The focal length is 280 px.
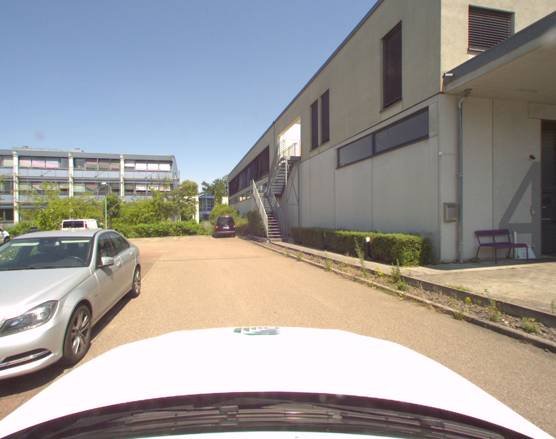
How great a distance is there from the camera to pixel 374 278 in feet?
23.1

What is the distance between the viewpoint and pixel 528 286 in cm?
569

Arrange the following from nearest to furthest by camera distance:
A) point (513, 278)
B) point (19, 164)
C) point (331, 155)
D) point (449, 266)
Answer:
point (513, 278), point (449, 266), point (331, 155), point (19, 164)

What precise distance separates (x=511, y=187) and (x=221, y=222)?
18435mm

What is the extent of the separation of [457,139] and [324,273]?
5278mm

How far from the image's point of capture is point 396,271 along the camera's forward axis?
6581 mm

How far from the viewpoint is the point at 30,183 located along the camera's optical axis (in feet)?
105

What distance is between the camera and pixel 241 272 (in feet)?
27.7

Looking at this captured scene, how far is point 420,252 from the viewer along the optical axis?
816 cm

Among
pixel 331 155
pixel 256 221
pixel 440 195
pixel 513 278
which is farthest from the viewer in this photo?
pixel 256 221

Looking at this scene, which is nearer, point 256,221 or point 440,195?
point 440,195

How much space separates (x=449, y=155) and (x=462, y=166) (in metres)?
0.55

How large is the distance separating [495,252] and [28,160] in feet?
145

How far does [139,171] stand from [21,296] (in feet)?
123

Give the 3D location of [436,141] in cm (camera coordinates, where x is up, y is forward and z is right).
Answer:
(217, 844, 441)

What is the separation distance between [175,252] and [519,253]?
530 inches

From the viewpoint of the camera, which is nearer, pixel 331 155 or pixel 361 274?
pixel 361 274

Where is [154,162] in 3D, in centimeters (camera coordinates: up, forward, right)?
(748, 3630, -1656)

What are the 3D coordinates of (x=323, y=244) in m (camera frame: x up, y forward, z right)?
(-1.09, 12.72, 1.94)

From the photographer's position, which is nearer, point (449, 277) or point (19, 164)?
point (449, 277)

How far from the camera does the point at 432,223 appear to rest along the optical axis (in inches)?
339

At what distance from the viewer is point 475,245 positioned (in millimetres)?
8717

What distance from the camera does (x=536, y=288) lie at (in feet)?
18.3
